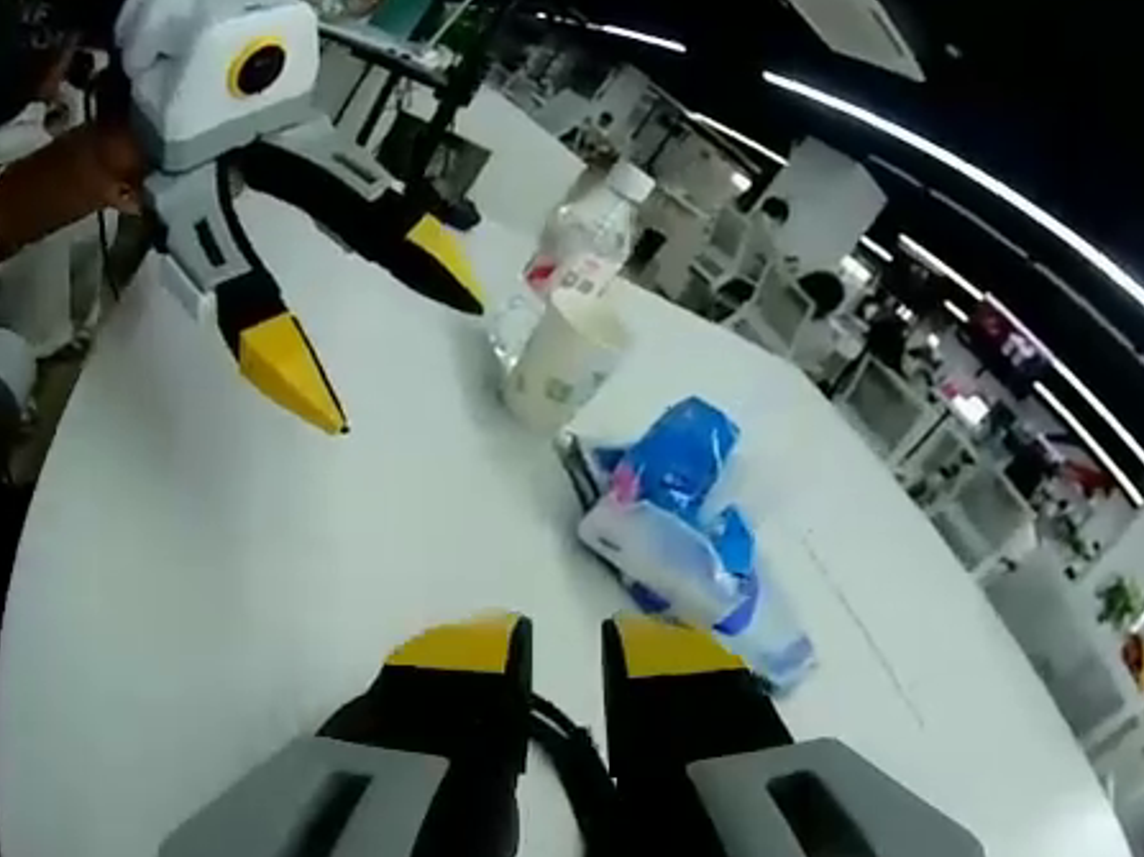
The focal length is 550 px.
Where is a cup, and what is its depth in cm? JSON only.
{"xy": [577, 344], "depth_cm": 34.6}
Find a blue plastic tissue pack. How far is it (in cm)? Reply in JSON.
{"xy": [687, 558], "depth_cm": 27.7}
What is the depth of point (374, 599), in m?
0.210
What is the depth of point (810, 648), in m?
0.309
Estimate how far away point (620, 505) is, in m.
0.289
